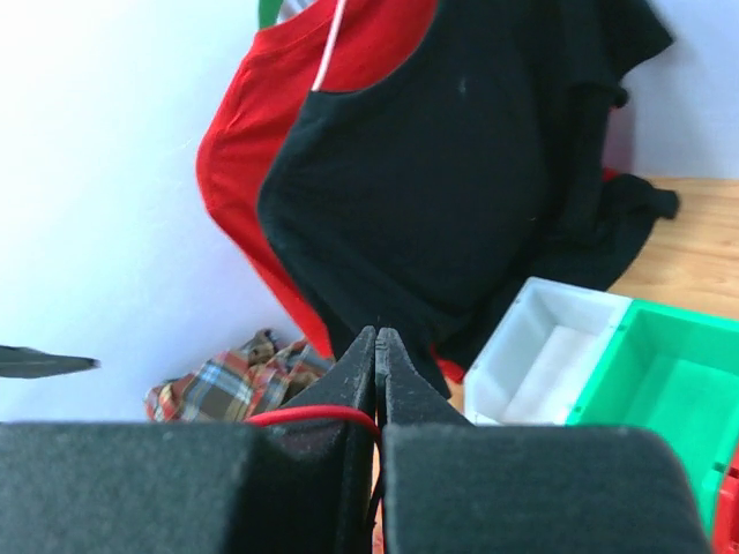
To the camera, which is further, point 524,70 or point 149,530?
point 524,70

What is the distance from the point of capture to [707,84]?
496 mm

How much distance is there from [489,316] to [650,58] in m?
0.33

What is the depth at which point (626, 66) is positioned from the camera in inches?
20.25

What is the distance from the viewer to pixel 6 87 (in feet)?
2.09

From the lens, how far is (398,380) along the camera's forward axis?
99 mm

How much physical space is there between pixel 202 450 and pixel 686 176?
0.72 metres

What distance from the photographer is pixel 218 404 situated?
69.6 cm

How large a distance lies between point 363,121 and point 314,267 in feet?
0.40

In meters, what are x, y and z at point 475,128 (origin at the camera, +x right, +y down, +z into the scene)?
(0.102, -0.143, 0.471)

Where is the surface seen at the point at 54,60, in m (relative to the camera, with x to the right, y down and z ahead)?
(-0.402, -0.278, 0.656)

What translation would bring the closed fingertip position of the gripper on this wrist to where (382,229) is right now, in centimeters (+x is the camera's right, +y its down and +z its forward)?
(0.9, -6.2, 30.6)

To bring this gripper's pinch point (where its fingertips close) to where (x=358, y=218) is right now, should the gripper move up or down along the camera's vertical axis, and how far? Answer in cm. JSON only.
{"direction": "up", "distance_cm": 6.9}

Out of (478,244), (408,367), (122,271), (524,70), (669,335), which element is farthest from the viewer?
(122,271)

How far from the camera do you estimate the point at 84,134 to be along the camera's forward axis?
68.9 cm

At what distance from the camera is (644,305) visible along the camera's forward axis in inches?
17.54

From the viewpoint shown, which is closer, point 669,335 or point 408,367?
point 408,367

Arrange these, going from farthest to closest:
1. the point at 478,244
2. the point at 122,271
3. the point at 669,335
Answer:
the point at 122,271 → the point at 478,244 → the point at 669,335

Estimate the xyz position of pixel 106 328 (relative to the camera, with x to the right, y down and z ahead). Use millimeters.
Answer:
(-385, 76, 752)

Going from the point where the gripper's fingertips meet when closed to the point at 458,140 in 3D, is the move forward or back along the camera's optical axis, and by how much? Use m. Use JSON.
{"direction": "forward", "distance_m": 0.315}

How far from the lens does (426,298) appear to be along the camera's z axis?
52.7 centimetres

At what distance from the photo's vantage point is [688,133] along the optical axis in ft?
1.82

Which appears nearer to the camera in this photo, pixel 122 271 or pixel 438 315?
pixel 438 315

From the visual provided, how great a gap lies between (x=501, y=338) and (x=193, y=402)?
439 mm

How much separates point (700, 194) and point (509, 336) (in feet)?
1.00

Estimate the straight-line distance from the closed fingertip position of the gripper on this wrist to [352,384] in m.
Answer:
0.05

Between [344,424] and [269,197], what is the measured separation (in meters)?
0.33
